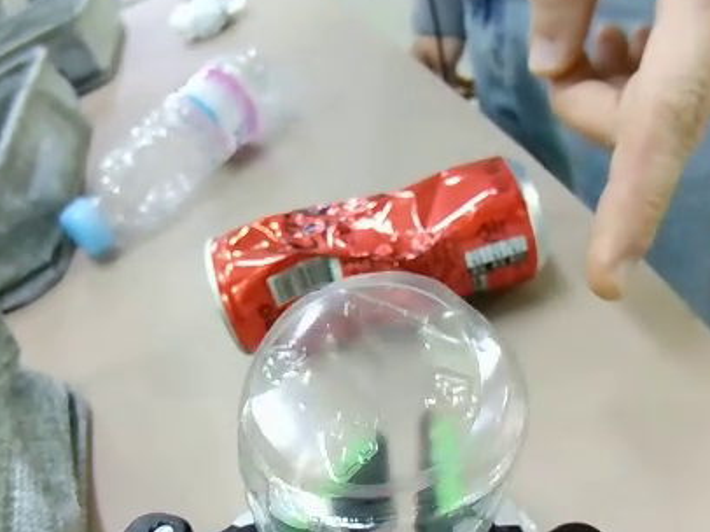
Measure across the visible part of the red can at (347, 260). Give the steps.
Real size ≈ 12.2 cm
Opposite edges: (218, 293), (538, 212)
Size in pixels = √((538 - 218)² + (293 - 212)²) = 330 px
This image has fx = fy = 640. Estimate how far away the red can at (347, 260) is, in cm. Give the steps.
Depth = focal length · real size / size in pixels = 640 · 12.2 / 330 = 23.7 cm
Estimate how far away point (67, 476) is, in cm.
22.0
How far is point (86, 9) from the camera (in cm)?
62.4
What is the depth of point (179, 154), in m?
0.372
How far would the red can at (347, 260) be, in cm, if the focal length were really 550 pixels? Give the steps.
Depth = focal length · real size / size in pixels = 550 · 12.2 / 330 = 20.3 cm
